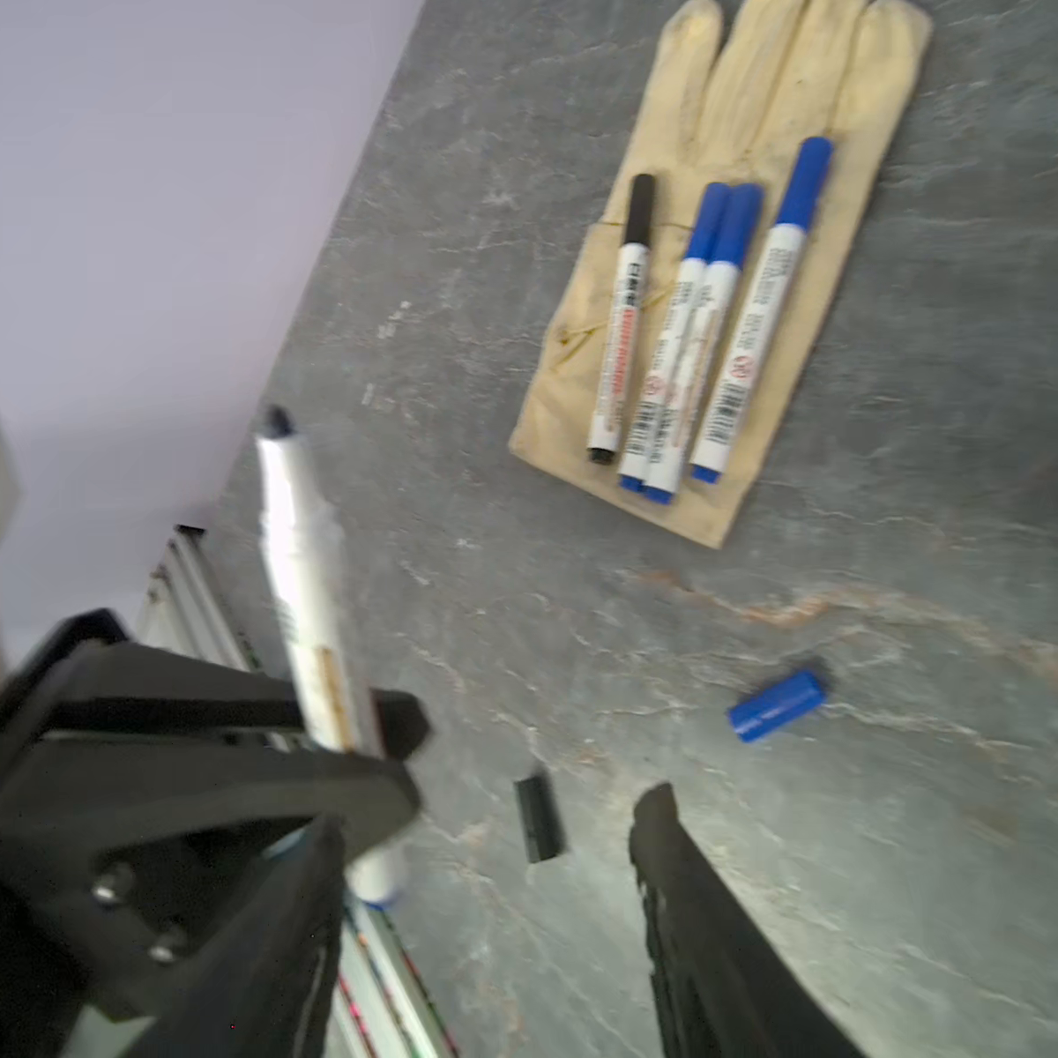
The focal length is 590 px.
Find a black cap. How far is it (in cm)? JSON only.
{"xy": [637, 226], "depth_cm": 29.6}
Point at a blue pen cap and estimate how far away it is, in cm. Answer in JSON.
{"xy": [743, 207], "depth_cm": 26.1}
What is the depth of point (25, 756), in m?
0.125
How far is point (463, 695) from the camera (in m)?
0.340
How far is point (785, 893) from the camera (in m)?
0.220
